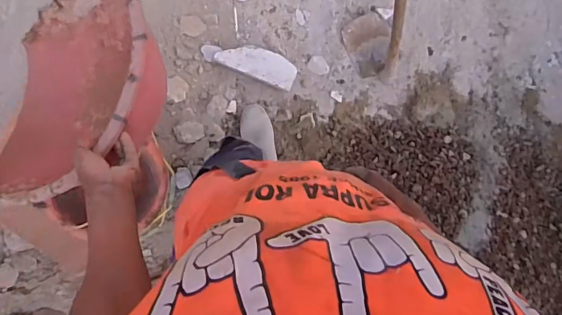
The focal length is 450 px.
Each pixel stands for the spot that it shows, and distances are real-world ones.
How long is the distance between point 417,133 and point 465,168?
200 millimetres

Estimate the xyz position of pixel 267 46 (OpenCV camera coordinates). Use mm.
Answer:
(-43, -369, 1489)

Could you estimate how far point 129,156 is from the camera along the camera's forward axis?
701mm

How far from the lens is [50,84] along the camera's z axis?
961mm

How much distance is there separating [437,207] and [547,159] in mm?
551

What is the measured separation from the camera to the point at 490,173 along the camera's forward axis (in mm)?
1500

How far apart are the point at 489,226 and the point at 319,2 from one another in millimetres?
915

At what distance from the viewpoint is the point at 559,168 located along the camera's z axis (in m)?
1.629

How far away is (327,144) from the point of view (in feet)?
4.920

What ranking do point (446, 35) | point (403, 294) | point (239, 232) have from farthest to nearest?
point (446, 35) > point (239, 232) > point (403, 294)

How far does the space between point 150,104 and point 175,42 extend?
700 millimetres

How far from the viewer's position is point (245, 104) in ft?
4.843

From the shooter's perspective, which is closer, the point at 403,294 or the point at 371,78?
the point at 403,294

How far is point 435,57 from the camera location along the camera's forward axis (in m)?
1.546

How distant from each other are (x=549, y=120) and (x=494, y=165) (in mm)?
316

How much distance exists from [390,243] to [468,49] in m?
1.392

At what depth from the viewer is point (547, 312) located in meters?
1.355

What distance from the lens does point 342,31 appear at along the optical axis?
4.974ft

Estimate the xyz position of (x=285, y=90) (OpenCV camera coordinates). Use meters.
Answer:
(0.015, -0.224, 1.513)

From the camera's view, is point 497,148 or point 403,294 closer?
point 403,294

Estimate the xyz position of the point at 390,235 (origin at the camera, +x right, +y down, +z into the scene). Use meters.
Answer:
(0.086, 0.061, 0.349)

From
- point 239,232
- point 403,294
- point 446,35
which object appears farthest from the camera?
point 446,35

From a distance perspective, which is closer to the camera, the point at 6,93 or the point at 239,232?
the point at 239,232
